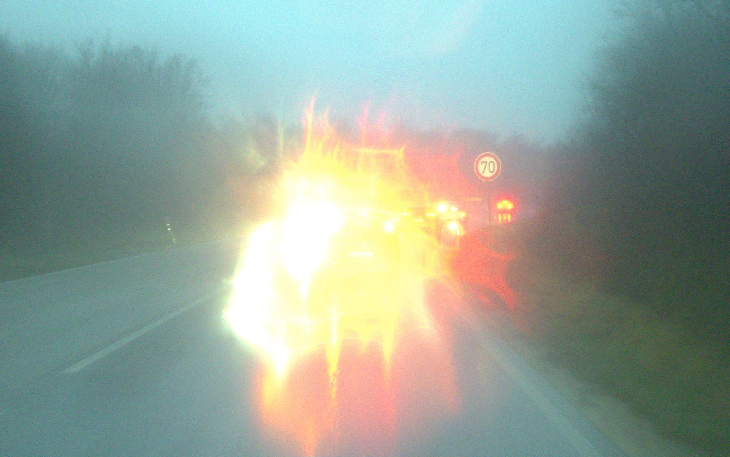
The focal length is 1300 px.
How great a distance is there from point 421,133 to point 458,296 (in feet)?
14.3

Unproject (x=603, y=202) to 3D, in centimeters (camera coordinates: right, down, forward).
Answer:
(626, -55, 3382)

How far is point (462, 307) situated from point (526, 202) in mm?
3199

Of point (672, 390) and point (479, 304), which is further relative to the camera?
point (479, 304)

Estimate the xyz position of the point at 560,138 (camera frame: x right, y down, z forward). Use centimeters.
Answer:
(515, -221, 3389)

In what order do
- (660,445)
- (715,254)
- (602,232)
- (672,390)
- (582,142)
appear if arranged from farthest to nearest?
(602,232)
(582,142)
(715,254)
(672,390)
(660,445)

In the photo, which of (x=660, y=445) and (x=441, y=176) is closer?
(x=660, y=445)

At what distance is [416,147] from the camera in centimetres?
3423

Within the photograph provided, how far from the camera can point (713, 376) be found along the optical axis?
11745mm

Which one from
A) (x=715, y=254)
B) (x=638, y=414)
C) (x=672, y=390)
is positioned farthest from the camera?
(x=715, y=254)

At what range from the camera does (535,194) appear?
34.0m

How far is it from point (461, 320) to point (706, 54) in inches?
376

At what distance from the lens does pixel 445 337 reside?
3413 centimetres

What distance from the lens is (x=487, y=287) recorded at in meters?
34.1

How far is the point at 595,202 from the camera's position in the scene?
33796 millimetres

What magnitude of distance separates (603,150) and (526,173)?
81.4 inches

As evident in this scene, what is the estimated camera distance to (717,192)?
2708 centimetres

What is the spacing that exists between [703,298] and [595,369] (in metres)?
11.9

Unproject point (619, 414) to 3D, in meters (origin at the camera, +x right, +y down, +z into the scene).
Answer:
(1.93, 1.42, 9.80)

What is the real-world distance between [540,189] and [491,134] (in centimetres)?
193

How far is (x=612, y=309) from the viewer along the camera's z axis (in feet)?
58.6

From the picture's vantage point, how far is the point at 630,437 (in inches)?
361

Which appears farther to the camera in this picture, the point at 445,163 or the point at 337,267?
the point at 445,163
